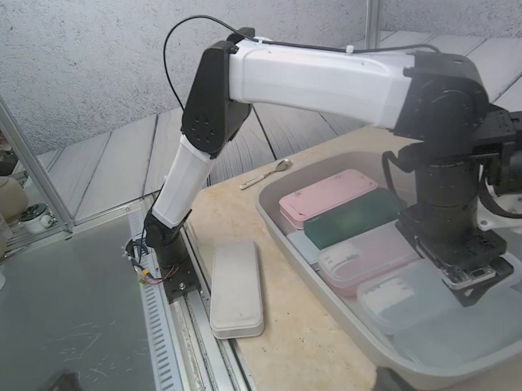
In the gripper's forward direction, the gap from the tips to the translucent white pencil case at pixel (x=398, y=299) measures 0.277 meters.
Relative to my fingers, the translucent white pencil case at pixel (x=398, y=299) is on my right.
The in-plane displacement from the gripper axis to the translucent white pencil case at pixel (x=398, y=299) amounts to 0.251 meters right and 0.233 meters down.
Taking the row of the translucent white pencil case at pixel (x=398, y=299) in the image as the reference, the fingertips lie below it.
